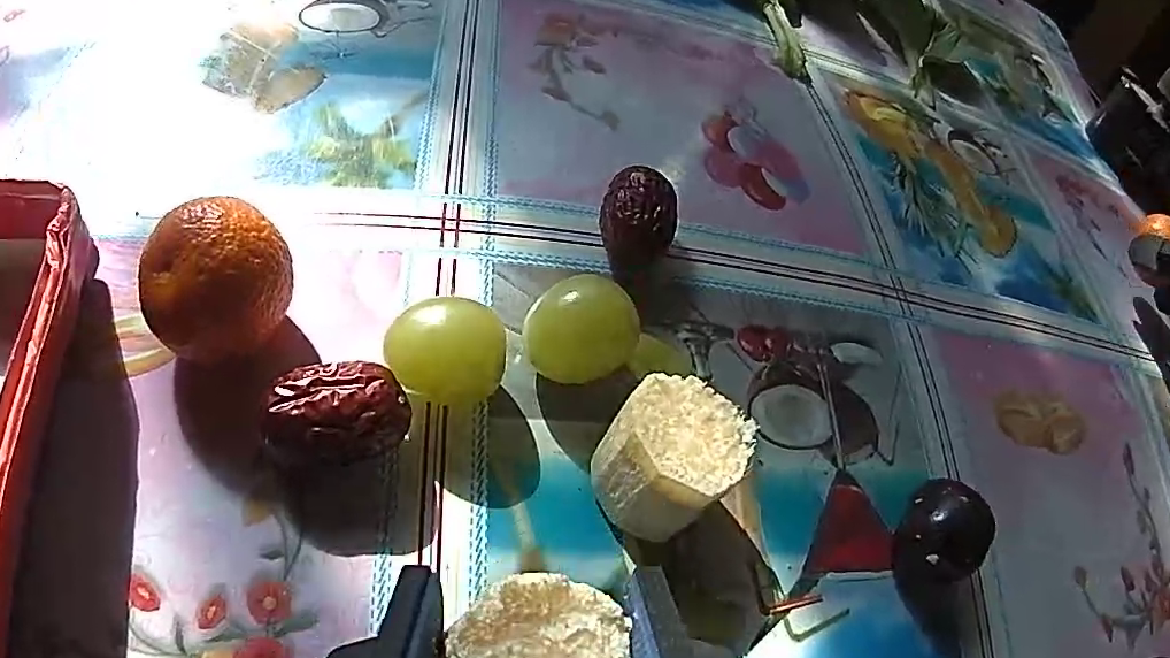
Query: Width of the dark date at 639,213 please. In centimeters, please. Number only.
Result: 2.1
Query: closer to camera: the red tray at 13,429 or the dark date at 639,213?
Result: red tray
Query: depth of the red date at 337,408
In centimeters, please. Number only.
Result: 13.5
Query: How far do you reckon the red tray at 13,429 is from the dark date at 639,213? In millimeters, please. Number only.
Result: 153
